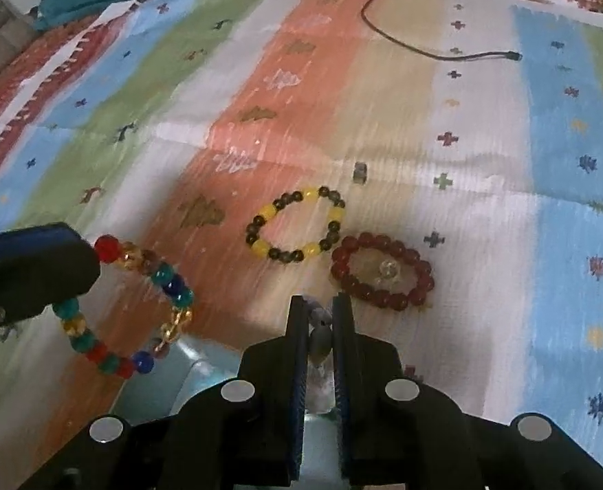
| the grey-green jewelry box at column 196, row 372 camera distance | 0.268 metres |
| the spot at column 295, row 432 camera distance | 0.074 metres |
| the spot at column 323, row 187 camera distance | 0.363 metres |
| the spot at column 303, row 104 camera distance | 0.426 metres |
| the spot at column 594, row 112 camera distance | 0.372 metres |
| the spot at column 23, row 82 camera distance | 0.556 metres |
